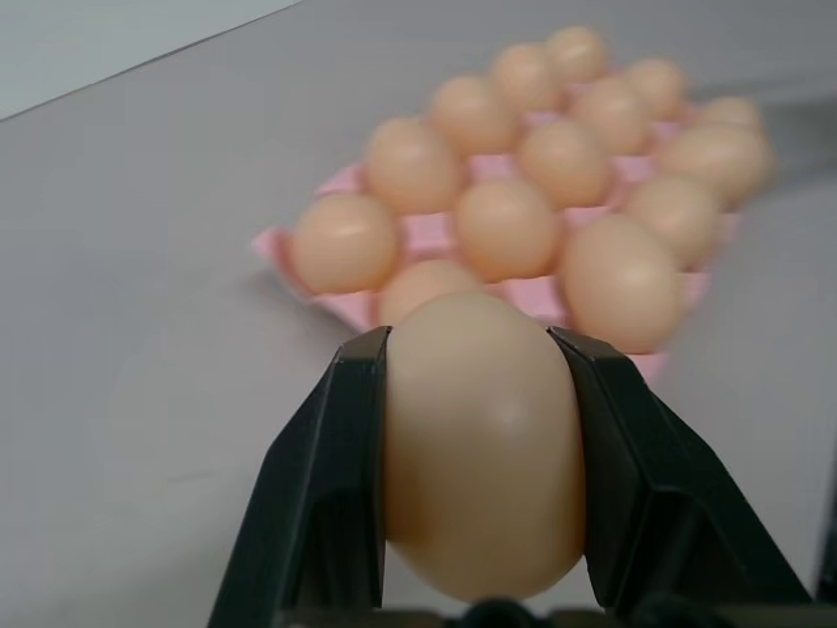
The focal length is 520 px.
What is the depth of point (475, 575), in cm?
7.5
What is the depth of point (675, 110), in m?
0.25
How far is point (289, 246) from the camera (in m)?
0.18
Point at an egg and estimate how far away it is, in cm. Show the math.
Position in the image: (623, 287)
Edge pixels: (564, 256), (683, 310)
Apparent span = sqrt((683 - 564)^2 + (310 - 256)^2) = 131 px
True span ≈ 4.2 cm
Depth = focal length * true span / apparent span = 520 * 4.2 / 131 = 16.7 cm
